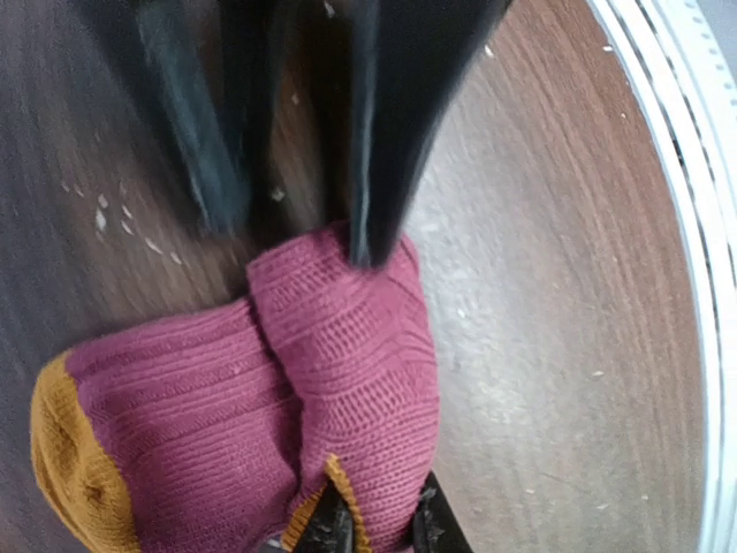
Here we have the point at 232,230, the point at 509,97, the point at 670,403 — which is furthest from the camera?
the point at 670,403

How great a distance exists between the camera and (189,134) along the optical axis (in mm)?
62

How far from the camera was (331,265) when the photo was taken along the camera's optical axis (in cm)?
7.9

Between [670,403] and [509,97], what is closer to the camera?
[509,97]

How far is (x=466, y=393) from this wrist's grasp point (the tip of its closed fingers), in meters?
0.04

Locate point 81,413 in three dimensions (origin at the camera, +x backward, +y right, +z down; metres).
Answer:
(-0.074, -0.075, 0.031)

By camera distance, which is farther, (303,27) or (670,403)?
(670,403)

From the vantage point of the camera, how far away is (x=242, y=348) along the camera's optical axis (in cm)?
8.6

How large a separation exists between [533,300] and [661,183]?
9.0cm

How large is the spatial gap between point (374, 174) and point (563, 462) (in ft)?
0.41

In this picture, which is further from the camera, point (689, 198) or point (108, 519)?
point (689, 198)

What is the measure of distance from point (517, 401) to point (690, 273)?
4.37 inches

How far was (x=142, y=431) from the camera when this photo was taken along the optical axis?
0.08m

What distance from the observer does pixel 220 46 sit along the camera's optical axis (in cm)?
9.1

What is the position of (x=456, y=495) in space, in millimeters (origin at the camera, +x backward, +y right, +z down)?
(-112, 25, 67)

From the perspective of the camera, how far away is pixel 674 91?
13.8cm

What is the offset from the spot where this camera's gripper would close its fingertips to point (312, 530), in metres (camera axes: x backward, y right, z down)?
(0.029, -0.014, -0.007)

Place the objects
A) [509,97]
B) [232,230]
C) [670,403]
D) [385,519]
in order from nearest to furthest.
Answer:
1. [385,519]
2. [232,230]
3. [509,97]
4. [670,403]

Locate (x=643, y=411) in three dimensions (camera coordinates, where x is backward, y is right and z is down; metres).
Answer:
(-0.133, 0.112, 0.053)

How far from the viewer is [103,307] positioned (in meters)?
0.09

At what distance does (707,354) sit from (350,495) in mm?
188

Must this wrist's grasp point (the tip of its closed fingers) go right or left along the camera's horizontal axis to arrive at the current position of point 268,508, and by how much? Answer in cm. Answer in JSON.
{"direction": "left", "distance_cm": 2.9}

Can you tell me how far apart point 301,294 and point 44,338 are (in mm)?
79

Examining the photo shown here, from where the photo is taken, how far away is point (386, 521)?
69 millimetres

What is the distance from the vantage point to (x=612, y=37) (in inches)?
5.02

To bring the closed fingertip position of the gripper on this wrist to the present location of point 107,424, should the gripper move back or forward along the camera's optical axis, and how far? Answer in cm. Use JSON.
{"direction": "back", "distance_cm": 1.8}

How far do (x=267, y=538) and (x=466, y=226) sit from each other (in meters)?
0.11
